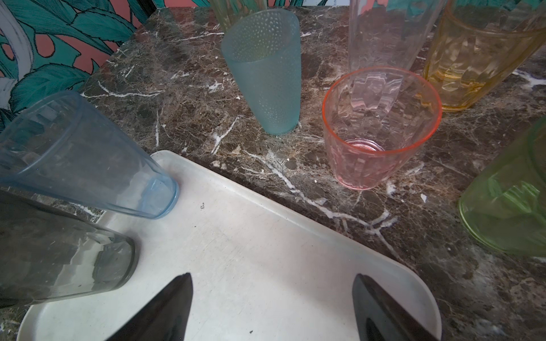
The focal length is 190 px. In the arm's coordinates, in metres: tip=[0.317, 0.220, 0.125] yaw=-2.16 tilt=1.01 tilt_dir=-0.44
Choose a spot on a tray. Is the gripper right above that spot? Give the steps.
Tray: at (273, 268)
Where the gripper would land: (295, 290)
Offset right in the picture ≈ -0.021 m
Offset up in the picture ≈ 0.019 m
Picture right, in the arm's axes = (cos(yaw), sin(yaw)) = (cos(-2.16), sin(-2.16)) = (-0.556, -0.831)
Picture up, in the arm's axes = (-sin(yaw), cos(yaw)) = (0.831, -0.556)
Move = offset right × picture right + offset up × picture up = -0.021 × (-0.556, -0.831) + 0.019 × (0.831, -0.556) = (0.027, 0.007) m
Goal = tip + move = (0.317, 0.220) + (0.027, 0.007) = (0.344, 0.227) m
Length of the move = √(0.027² + 0.007²) = 0.028 m
Lined up (within 0.02 m)? 0.028 ≥ 0.02, so no
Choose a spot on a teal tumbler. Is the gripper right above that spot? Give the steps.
Teal tumbler: at (266, 63)
Where the gripper would land: (295, 290)
Offset right in the picture ≈ 0.000 m
Offset up in the picture ≈ 0.164 m
Picture right, in the arm's axes = (cos(yaw), sin(yaw)) = (cos(-2.16), sin(-2.16)) = (-0.556, -0.831)
Picture up, in the arm's axes = (-sin(yaw), cos(yaw)) = (0.831, -0.556)
Move = offset right × picture right + offset up × picture up = 0.000 × (-0.556, -0.831) + 0.164 × (0.831, -0.556) = (0.136, -0.091) m
Goal = tip + move = (0.317, 0.220) + (0.136, -0.091) = (0.453, 0.129) m
Length of the move = √(0.136² + (-0.091)²) = 0.164 m
Lined up (within 0.02 m)? 0.164 ≥ 0.02, so no
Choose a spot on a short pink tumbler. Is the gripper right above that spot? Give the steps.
Short pink tumbler: at (382, 105)
Where the gripper would land: (295, 290)
Offset right in the picture ≈ 0.103 m
Offset up in the picture ≈ 0.143 m
Picture right, in the arm's axes = (cos(yaw), sin(yaw)) = (cos(-2.16), sin(-2.16)) = (-0.556, -0.831)
Picture up, in the arm's axes = (-sin(yaw), cos(yaw)) = (0.831, -0.556)
Move = offset right × picture right + offset up × picture up = 0.103 × (-0.556, -0.831) + 0.143 × (0.831, -0.556) = (0.062, -0.165) m
Goal = tip + move = (0.317, 0.220) + (0.062, -0.165) = (0.379, 0.055) m
Length of the move = √(0.062² + (-0.165)²) = 0.176 m
Lined up (within 0.02 m)? 0.176 ≥ 0.02, so no
